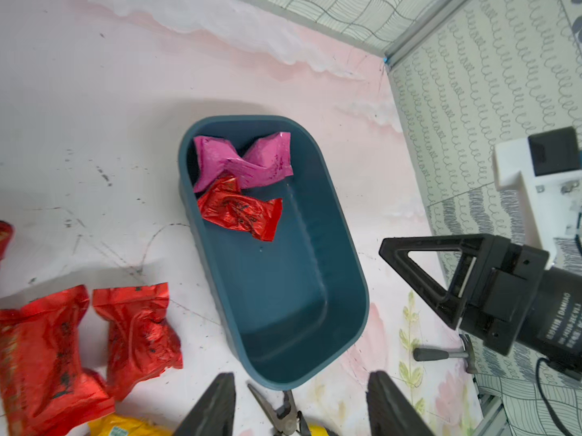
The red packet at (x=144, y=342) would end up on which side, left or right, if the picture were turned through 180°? right
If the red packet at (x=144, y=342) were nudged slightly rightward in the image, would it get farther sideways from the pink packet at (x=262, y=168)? no
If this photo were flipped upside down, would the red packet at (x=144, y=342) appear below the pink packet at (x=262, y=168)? no
